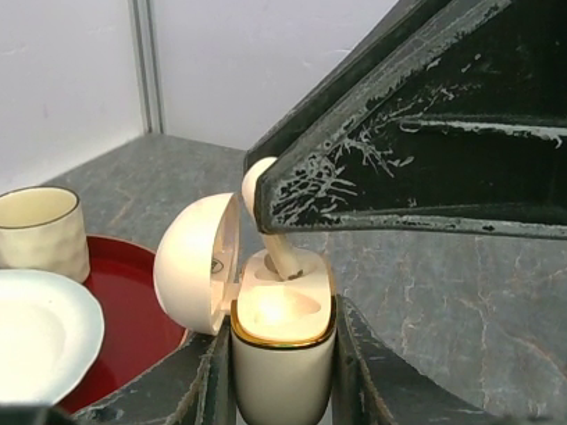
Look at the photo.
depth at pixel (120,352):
18 inches.
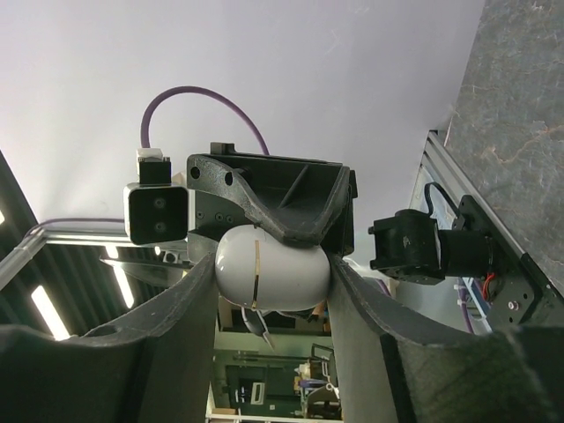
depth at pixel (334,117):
27 inches.
